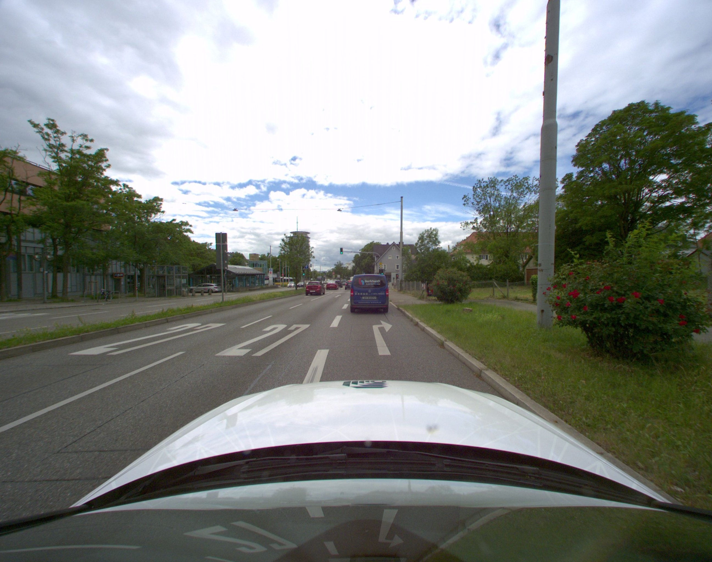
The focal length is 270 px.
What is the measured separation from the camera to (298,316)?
11.8 m

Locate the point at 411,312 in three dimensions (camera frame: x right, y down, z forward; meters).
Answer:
(2.15, 1.42, 11.46)

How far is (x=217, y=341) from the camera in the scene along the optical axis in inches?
265

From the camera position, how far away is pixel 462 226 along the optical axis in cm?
4007

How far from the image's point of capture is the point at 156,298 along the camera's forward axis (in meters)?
28.0

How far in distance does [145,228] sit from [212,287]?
37.5 ft

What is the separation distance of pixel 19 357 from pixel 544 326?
11.1 m

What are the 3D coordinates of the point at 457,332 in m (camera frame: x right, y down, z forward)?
(2.41, 1.30, 6.64)

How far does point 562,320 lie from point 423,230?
27538 mm

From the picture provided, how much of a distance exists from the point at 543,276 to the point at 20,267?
4124 centimetres

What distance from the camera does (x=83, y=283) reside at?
3373cm

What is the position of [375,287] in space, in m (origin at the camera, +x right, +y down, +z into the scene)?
(0.66, 0.39, 12.09)

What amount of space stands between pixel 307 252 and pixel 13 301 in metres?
25.4

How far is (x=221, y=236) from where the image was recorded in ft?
48.8

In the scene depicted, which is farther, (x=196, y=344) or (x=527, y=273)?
(x=527, y=273)

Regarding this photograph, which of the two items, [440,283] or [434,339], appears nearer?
[434,339]

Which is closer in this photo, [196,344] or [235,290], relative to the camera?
[196,344]

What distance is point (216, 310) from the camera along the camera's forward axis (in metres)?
12.9

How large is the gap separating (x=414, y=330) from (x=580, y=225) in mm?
24020

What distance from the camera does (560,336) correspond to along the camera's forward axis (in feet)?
19.7

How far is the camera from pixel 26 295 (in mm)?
27610

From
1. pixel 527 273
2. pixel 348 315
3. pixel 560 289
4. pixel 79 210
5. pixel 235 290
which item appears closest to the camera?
pixel 560 289

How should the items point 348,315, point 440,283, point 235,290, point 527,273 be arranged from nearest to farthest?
1. point 348,315
2. point 440,283
3. point 527,273
4. point 235,290
